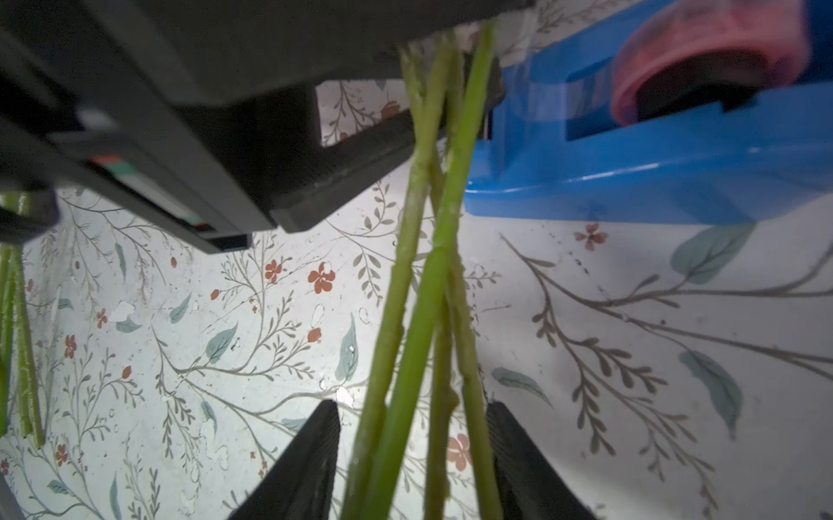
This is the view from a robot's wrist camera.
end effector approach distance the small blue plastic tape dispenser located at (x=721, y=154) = 1.2 centimetres
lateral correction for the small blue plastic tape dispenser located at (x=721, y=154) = right
